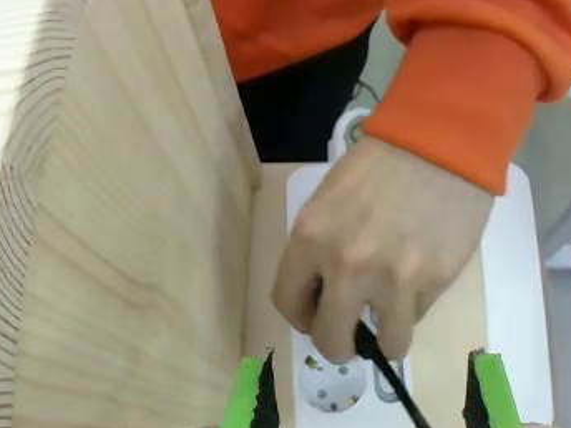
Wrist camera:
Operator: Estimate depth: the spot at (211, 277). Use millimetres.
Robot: 308 millimetres
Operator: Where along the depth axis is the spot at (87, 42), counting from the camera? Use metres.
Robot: 0.148 metres
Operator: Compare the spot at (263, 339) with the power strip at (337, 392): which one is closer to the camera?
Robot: the power strip at (337, 392)
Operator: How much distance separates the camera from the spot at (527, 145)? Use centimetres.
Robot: 143.4 centimetres
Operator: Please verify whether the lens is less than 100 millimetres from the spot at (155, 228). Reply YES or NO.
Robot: NO
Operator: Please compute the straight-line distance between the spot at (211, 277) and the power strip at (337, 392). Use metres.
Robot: 0.099 metres
